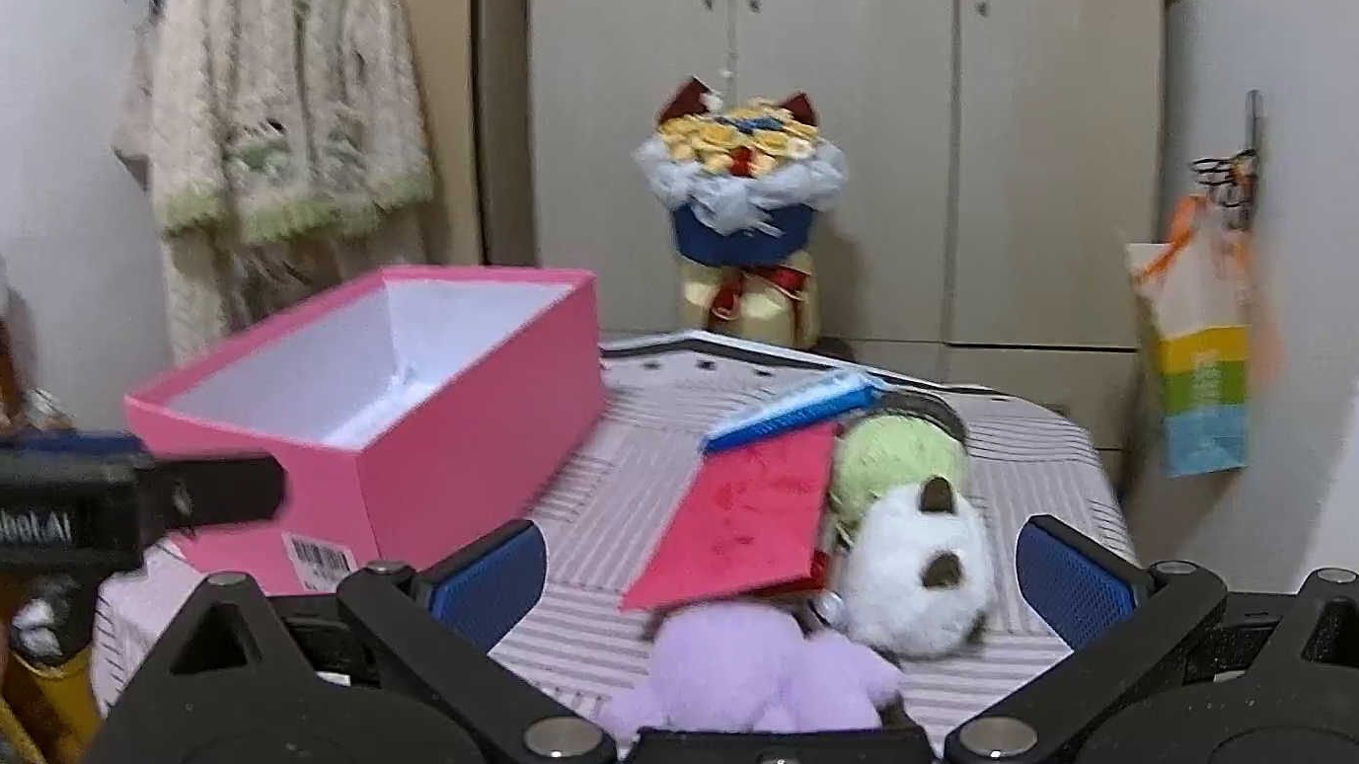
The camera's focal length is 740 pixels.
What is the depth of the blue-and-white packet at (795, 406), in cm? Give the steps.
True size: about 11.6 cm
Endpoints: (709, 431), (882, 381)
Size in pixels = sqrt((882 - 709)^2 + (431 - 381)^2) = 180 px
Distance = focal length * true size / size in pixels = 740 * 11.6 / 180 = 47.7 cm
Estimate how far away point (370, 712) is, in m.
0.05
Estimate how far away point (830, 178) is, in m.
0.93
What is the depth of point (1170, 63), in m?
1.06
